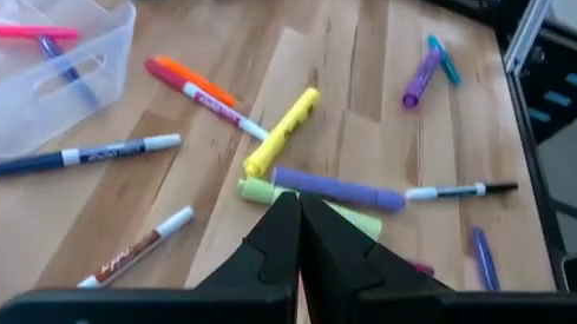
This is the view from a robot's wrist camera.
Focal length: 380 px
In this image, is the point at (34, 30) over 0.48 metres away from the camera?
No.

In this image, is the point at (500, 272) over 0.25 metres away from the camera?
Yes.

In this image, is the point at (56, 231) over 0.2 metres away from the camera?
Yes.

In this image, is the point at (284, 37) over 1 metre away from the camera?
No.

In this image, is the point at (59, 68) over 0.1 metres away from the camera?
Yes.

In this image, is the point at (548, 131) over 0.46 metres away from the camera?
Yes.

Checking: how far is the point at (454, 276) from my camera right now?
About 0.335 metres.

